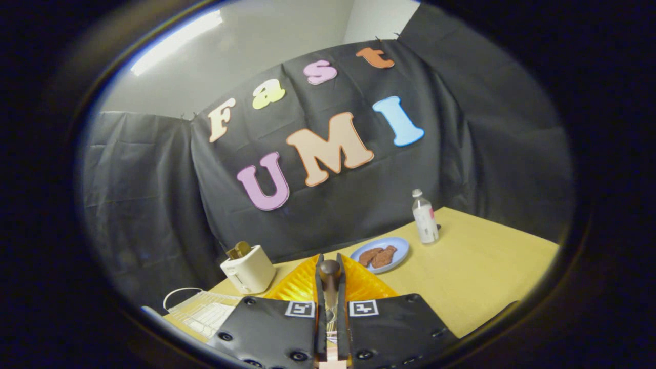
Operator: From this vantage point, how far off is the spot at (417, 236), in millimeters? Leave out the unit.
Robot: 525
Operator: I want to know how far the spot at (252, 204) is from the camera. Report lengths in millimeters. Leave out the unit.
Robot: 883
Operator: For this image, determine the depth of the spot at (408, 128). Report lengths in millimeters. Leave out the unit.
Robot: 706
Operator: camera to the spot at (371, 225) distance pls
Report lengths in millimeters. Leave out the unit.
Robot: 802
Operator: What depth does the camera see the spot at (360, 127) at, in millimeters? Leave out the unit.
Robot: 770
Operator: What's the camera depth reading for the spot at (357, 214), in millimeters? Leave out the unit.
Robot: 816
Operator: Estimate the camera's range to the spot at (241, 161). Report lengths in millimeters. Leave out the unit.
Robot: 869
